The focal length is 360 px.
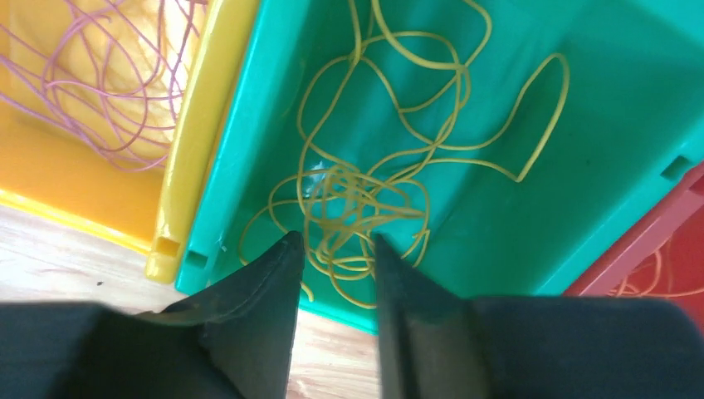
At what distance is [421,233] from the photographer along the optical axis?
19.5 centimetres

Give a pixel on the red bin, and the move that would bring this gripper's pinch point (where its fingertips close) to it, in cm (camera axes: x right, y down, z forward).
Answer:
(656, 233), offset (9.5, -0.7, -4.7)

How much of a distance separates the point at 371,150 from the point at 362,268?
2.40 inches

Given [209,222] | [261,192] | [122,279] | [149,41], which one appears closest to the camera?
[209,222]

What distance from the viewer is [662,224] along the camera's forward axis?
0.330 ft

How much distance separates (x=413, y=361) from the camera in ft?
0.177

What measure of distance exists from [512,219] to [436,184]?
1.91 inches

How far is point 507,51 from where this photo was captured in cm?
15.0

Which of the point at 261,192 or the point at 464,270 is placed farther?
the point at 261,192

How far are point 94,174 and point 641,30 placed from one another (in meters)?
0.214

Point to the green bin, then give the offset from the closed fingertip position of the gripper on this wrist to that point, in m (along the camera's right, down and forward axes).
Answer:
[598,166], offset (0.085, -0.028, -0.037)

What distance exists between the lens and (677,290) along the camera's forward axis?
18.0 cm

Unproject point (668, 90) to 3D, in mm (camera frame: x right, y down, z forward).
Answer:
(90, -30, 99)

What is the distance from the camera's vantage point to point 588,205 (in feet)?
0.364

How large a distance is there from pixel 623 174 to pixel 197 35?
16.4cm

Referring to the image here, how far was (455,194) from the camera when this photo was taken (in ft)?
0.605

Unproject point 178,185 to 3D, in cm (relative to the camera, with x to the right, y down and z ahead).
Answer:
(-4.8, -0.3, 10.0)

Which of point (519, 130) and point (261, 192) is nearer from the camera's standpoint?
point (519, 130)

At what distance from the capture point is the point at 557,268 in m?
0.114

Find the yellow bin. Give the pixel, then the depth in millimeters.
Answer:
(195,125), 92 millimeters
